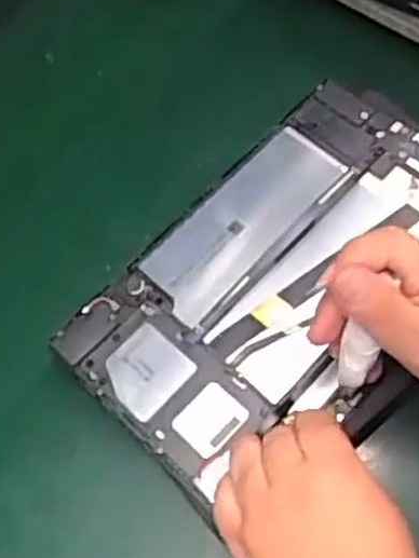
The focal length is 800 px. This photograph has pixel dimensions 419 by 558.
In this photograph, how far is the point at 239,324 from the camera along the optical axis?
1.455 feet

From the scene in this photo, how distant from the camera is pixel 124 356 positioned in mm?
447

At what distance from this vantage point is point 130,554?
1.408 ft

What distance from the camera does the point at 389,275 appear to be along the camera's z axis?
0.357 m

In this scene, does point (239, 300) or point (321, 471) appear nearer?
point (321, 471)

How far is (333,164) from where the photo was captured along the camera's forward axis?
1.556 ft

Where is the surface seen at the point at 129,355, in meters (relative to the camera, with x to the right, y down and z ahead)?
(-0.044, 0.042, 0.447)

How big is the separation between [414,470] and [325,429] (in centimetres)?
8.3

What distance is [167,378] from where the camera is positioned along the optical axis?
43.8cm

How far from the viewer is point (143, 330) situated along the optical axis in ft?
1.477

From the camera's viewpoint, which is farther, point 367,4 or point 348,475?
point 367,4

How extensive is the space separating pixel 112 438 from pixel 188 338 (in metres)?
0.068

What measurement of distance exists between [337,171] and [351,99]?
0.052 meters

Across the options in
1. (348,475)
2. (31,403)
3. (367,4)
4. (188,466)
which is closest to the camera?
(348,475)

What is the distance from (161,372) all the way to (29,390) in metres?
0.091

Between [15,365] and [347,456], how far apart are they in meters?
0.224

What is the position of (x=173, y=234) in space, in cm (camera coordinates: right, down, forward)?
(-2.1, -2.6, 47.5)

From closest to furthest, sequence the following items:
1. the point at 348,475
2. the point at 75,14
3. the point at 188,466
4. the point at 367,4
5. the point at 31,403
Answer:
1. the point at 348,475
2. the point at 188,466
3. the point at 31,403
4. the point at 367,4
5. the point at 75,14

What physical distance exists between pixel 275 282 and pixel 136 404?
0.333 feet

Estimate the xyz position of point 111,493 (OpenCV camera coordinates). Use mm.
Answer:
(-52, 115, 439)

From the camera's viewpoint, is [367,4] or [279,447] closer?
[279,447]

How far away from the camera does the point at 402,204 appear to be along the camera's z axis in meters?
0.460

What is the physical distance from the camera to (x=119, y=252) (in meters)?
0.509
